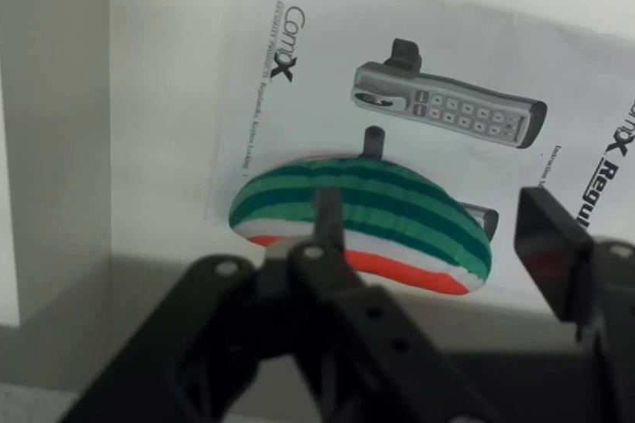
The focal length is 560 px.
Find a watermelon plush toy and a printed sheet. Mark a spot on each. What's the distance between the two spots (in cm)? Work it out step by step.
Watermelon plush toy: at (402, 209), depth ≈ 25.5 cm
Printed sheet: at (468, 40), depth ≈ 26.9 cm
Difference across the image ≈ 8.6 cm
Depth difference = 26.9 - 25.5 = 1.4 cm
Total distance = sqrt(difference across the image^2 + depth difference^2) = sqrt(8.6^2 + 1.4^2) = 8.7 cm
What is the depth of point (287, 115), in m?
0.291
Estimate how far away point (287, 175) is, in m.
0.277
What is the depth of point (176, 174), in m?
0.308
